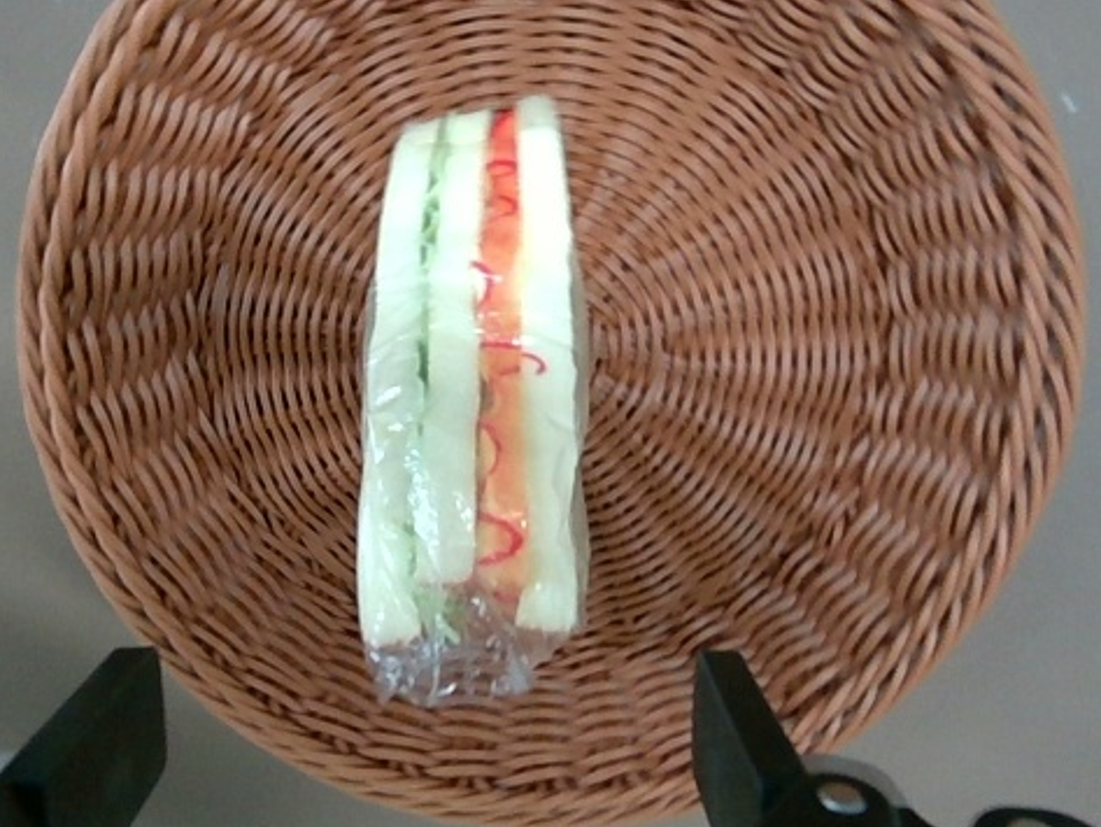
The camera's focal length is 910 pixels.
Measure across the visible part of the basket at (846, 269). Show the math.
Real size ≈ 28.8 cm
Edge pixels: (17, 315), (1083, 315)
Size in the image = 1083 − 17 = 1066 px
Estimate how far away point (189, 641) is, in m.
0.272
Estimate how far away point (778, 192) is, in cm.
27.4
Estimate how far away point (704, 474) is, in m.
0.294
